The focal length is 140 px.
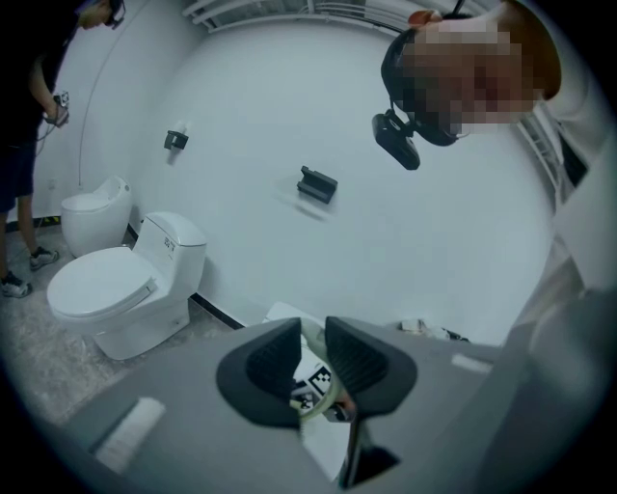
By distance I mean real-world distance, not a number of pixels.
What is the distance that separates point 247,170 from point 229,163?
13.8 cm

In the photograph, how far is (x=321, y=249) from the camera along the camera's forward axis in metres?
0.719

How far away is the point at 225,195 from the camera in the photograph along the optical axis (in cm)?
74.6

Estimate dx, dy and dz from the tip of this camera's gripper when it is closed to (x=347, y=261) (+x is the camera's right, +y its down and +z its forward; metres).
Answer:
(0.171, 0.029, 0.600)

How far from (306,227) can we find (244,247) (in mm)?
371

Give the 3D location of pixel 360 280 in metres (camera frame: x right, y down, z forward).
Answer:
(0.248, 0.179, 0.715)

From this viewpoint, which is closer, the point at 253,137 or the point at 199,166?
the point at 253,137

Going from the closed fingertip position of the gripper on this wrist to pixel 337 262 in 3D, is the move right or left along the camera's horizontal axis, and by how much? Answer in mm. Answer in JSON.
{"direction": "right", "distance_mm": 123}

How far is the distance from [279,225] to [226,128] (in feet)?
2.392

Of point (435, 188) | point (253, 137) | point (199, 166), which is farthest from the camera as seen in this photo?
point (199, 166)

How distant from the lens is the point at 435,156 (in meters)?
0.563

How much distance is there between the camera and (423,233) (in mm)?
636

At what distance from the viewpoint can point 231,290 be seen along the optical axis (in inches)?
32.70

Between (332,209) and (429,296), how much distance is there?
742 mm

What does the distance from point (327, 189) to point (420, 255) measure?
58.5cm

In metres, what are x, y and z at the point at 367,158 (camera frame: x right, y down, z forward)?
(0.274, -0.425, 0.623)

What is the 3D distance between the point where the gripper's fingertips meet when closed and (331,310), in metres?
0.723

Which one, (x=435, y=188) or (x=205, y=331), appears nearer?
(x=435, y=188)

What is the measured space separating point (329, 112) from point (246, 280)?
3.433 feet

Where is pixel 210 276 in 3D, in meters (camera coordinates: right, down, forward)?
(-0.672, 0.206, 0.840)

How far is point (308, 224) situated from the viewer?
2.330ft

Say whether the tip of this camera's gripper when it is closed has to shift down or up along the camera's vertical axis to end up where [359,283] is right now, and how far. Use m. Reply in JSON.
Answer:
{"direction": "down", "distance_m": 0.142}

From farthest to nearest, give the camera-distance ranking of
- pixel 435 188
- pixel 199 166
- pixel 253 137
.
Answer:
pixel 199 166
pixel 253 137
pixel 435 188

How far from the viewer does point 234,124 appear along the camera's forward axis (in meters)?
0.674

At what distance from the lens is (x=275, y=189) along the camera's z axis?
70.6 centimetres

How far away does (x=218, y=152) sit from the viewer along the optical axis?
71.3 cm

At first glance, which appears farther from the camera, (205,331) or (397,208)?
(205,331)
